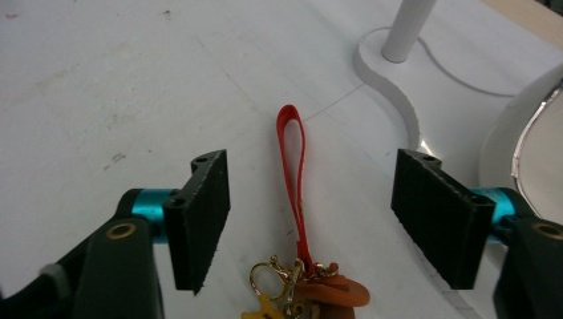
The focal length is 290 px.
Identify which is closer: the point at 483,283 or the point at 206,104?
the point at 483,283

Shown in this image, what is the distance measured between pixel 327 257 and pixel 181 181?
10.4cm

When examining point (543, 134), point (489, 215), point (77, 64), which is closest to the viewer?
point (489, 215)

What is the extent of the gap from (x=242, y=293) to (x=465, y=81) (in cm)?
21.5

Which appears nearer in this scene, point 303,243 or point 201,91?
point 303,243

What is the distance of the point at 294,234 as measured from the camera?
6.91 inches

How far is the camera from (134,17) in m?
0.26

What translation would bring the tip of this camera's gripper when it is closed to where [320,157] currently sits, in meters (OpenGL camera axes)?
(0.018, 0.008, -0.086)

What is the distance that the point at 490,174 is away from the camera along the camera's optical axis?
0.452 ft

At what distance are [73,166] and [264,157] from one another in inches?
5.07

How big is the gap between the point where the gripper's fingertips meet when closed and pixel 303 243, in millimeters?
65

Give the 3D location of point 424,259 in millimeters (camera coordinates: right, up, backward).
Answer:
(84, -59, -168)

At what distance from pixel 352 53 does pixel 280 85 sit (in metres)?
0.07

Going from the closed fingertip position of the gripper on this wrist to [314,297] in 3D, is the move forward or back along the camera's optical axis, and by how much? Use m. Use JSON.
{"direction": "forward", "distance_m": 0.024}

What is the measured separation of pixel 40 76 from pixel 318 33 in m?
0.23

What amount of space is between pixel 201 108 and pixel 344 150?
109 mm

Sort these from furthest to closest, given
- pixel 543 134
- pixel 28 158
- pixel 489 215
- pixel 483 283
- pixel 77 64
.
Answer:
1. pixel 77 64
2. pixel 28 158
3. pixel 483 283
4. pixel 543 134
5. pixel 489 215

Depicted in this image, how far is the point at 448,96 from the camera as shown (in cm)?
20.9

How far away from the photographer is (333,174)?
7.59 inches

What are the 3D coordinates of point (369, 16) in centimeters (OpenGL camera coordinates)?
(8.0, 12.8, -25.8)

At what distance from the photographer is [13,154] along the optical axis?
0.645 feet

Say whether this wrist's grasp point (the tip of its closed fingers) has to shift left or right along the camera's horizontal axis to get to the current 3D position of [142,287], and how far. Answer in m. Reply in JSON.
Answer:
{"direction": "left", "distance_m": 0.033}

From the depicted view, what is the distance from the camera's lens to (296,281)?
145 mm

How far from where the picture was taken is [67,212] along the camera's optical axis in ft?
0.59

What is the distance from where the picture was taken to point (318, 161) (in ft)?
0.65

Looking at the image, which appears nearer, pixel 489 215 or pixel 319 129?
pixel 489 215

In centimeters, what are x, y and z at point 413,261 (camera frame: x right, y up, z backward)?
(7.8, -6.0, -17.0)
